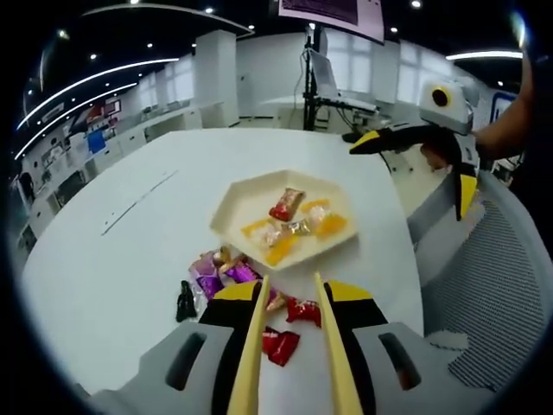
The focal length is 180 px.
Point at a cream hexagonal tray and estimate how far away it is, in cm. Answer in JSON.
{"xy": [248, 199], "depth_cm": 32.7}
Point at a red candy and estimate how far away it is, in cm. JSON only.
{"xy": [300, 310], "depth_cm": 16.2}
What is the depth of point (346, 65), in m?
3.250
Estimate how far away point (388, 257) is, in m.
0.226
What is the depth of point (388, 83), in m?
3.162
